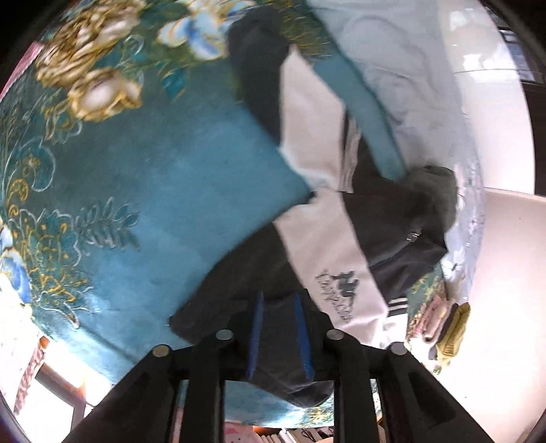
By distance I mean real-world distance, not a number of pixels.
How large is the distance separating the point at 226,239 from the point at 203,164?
0.338 feet

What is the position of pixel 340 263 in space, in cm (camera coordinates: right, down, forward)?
(11.5, 4.7, 35.4)

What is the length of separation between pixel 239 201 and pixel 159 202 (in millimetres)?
103

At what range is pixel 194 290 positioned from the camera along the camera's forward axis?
10.32 inches

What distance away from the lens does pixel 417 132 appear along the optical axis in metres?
0.349

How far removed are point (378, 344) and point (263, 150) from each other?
0.563 m

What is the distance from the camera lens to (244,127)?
256 mm

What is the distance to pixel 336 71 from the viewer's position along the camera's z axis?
294mm

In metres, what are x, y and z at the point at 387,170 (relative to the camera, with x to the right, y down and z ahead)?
(0.245, -0.144, 0.393)

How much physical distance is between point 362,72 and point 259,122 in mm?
265

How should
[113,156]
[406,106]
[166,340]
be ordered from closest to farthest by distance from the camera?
[113,156], [166,340], [406,106]

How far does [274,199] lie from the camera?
293 mm

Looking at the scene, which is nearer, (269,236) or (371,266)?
(269,236)

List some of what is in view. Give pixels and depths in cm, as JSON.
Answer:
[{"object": "teal flowered blanket", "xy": [143, 191], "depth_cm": 21.5}]

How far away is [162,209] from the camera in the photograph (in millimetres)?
229

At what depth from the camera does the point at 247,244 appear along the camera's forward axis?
0.930 ft

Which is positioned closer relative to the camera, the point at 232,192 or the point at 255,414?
the point at 232,192

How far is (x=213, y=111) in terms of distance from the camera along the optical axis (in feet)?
0.763
